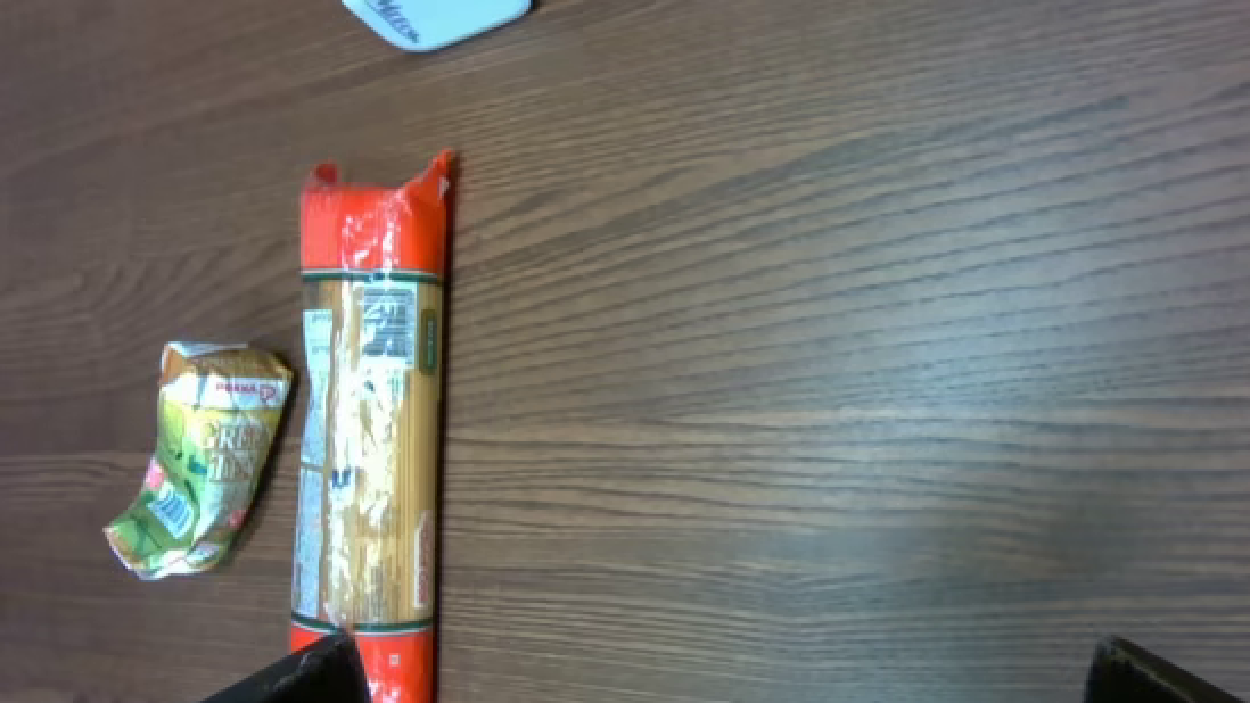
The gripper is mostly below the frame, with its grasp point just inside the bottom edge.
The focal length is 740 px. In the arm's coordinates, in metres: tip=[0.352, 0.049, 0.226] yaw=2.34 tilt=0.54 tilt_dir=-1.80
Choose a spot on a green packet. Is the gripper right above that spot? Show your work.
Green packet: pixel (224, 383)
Where the gripper would land: (894, 496)
Error right in the picture ≈ -0.353 m
Error up in the picture ≈ 0.051 m
Picture right, in the arm's axes = (cos(yaw), sin(yaw)) = (cos(2.34), sin(2.34)) = (-0.696, 0.718)
Picture up, in the arm's axes = (-sin(yaw), cos(yaw)) = (-0.718, -0.696)
Move = error right × picture right + error up × picture up = -0.353 × (-0.696, 0.718) + 0.051 × (-0.718, -0.696) = (0.209, -0.289) m
Goal = tip + move = (0.352, 0.049) + (0.209, -0.289) = (0.561, -0.240) m
Length of the move = √(0.209² + (-0.289)²) = 0.357 m
Lined up (within 0.02 m)? 0.357 ≥ 0.02, so no
